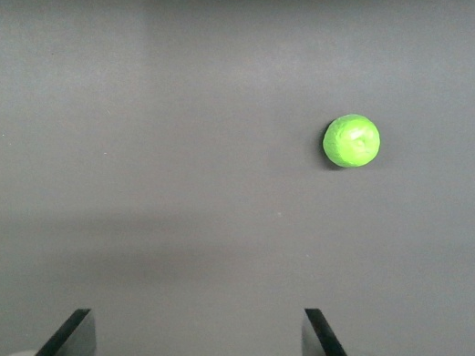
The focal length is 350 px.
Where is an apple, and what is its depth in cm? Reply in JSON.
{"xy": [352, 140], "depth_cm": 47.1}
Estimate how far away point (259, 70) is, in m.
0.520
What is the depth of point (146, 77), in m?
0.527
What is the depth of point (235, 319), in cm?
61.3
